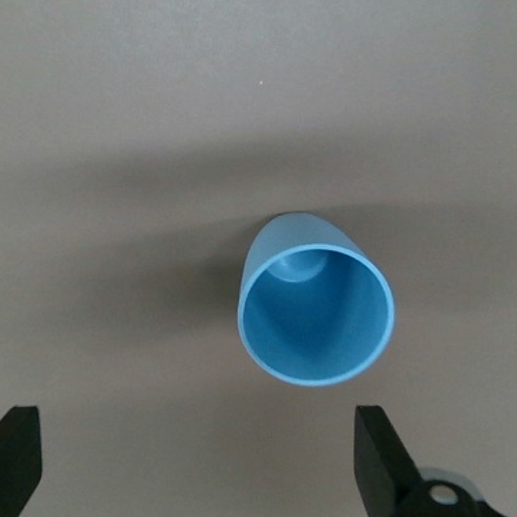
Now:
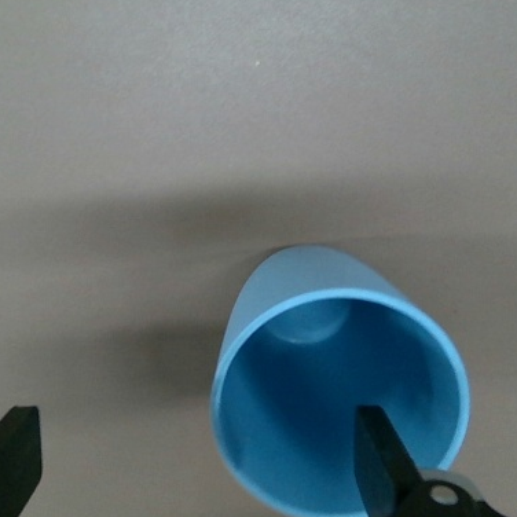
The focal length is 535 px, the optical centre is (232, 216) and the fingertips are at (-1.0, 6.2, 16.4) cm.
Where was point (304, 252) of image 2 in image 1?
[293, 218]
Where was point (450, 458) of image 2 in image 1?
[378, 352]
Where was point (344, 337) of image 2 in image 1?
[324, 276]
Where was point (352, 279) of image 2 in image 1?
[328, 238]
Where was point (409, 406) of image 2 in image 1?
[360, 321]
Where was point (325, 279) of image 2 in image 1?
[308, 237]
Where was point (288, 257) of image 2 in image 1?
[281, 222]
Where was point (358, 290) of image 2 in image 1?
[332, 245]
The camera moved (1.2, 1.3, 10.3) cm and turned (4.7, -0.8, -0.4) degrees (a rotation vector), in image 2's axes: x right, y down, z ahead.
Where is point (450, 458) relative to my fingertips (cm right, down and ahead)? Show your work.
Same point in image 1: (378, 352)
Lens distortion: small
With the camera's turn undone = (378, 352) rotated by (-4.7, 0.8, 0.4) degrees = (389, 402)
Disparity in x = 389 − 450 = -61 px
Pixels from centre = 389 − 232 = 157 px
Depth = (focal length × move right − pixels from centre × move ahead) / disparity = (535 × 1.2 − 157 × 10.3) / (-61) = (642 − 1617.1) / (-61) = -975.1 / (-61) = 16.0 cm
Right of the camera = (x − centre x) × depth / focal length = (450 − 232) × 16.0 / 535 = 6.5 cm
Down from the camera = (y − centre y) × depth / focal length = (458 − 216) × 16.0 / 535 = 7.2 cm
From the fingertips = (right, down, depth) − fingertips = (6.5, 7.2, 16.0) − (-1.0, 6.2, 16.4) = (7.5, 1.0, -0.4) cm
Between the fingers? no
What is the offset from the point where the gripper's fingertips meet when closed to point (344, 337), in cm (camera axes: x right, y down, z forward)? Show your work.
Same point in image 1: (324, 276)
Lens distortion: small
With the camera's turn undone = (324, 276) rotated by (-4.7, 0.8, 0.4) degrees = (332, 322)
Disparity in y = 322 − 337 = -15 px
Pixels from centre = 322 − 216 = 106 px
Depth = (focal length × move down − pixels from centre × move ahead) / disparity = (535 × 1.3 − 106 × 10.3) / (-15) = (695.5 − 1091.8) / (-15) = -396.3 / (-15) = 26.4 cm
Right of the camera = (x − centre x) × depth / focal length = (344 − 232) × 26.4 / 535 = 5.5 cm
Down from the camera = (y − centre y) × depth / focal length = (337 − 216) × 26.4 / 535 = 6.0 cm
From the fingertips = (right, down, depth) − fingertips = (5.5, 6.0, 26.4) − (-1.0, 6.2, 16.4) = (6.5, -0.2, 10.0) cm
Between the fingers? no
